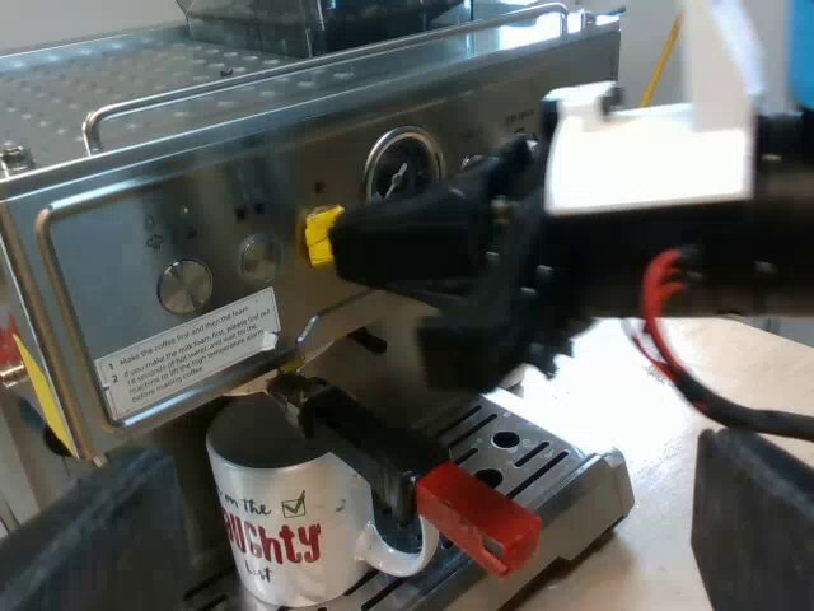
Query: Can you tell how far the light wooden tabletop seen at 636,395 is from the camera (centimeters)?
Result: 66.3 cm, roughly.
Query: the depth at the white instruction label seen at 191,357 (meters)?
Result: Estimated at 0.279 m.
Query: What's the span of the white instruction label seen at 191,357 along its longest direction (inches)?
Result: It measures roughly 2.7 in.
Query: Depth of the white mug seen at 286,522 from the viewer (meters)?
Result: The depth is 0.388 m.
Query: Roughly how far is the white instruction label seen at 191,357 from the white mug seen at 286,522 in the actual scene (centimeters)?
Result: Looks like 14.1 cm.
